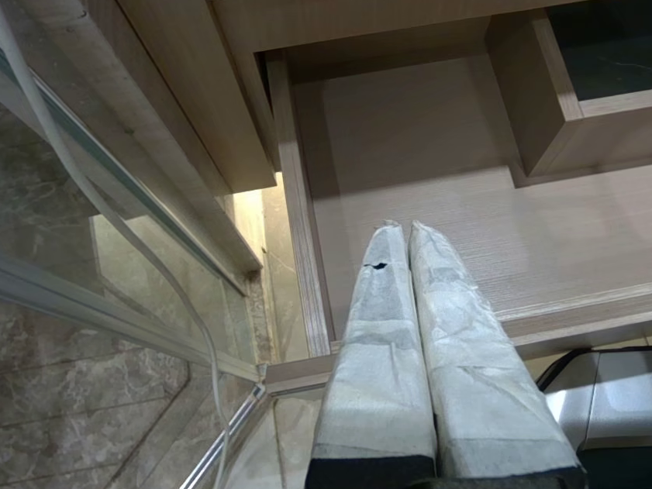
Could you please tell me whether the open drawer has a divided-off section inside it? Yes, there is a divided-off section in the upper right of the drawer.
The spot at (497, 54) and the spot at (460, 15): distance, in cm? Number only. 16.6
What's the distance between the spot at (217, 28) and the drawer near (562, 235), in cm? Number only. 38.0
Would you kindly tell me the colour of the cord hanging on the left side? The cord on the left is white.
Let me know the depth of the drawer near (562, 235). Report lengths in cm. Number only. 50.3
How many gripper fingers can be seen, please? There are two gripper fingers in view.
